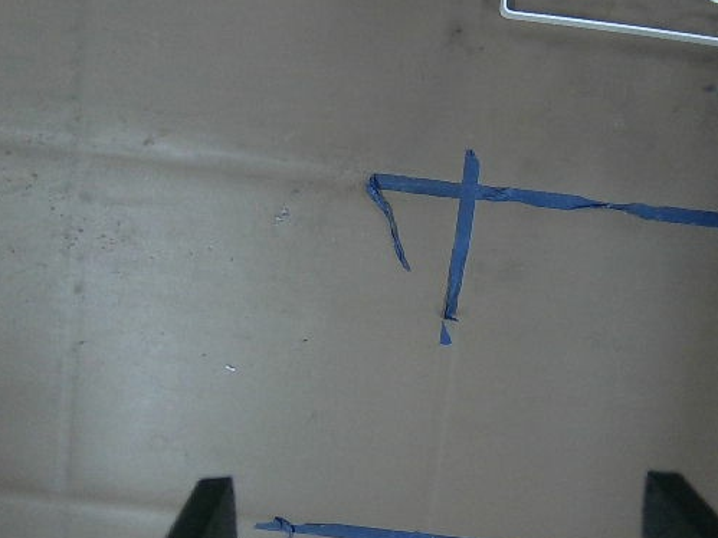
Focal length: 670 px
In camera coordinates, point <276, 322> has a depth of 17.6 in.
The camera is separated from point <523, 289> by 17.2 in.
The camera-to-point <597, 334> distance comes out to 17.3 in.
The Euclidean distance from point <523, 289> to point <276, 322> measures 6.4 in.
